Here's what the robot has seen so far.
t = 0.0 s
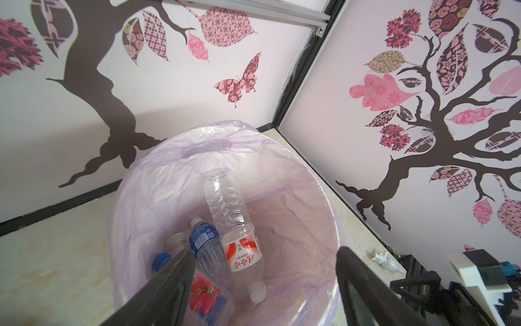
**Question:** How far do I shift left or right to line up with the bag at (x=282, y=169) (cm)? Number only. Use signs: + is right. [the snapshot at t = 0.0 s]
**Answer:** 3.6

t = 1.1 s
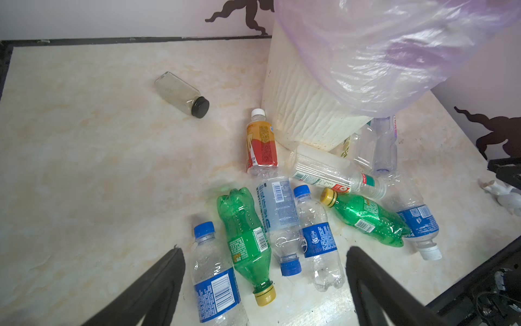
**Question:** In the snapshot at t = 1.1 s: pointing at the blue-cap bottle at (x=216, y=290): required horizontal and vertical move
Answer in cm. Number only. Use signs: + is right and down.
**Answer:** -6.0, 16.2

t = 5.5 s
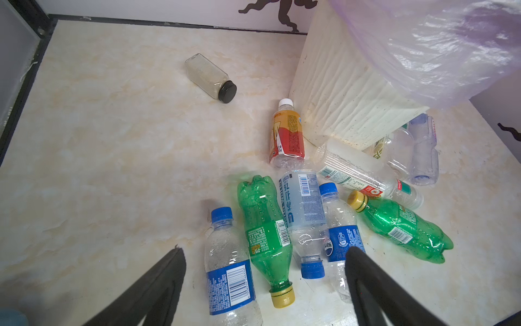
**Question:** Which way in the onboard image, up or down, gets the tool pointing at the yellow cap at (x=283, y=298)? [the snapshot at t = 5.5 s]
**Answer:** down

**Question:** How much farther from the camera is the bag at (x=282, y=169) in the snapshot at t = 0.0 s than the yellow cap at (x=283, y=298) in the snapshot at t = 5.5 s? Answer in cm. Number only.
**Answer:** 11.1

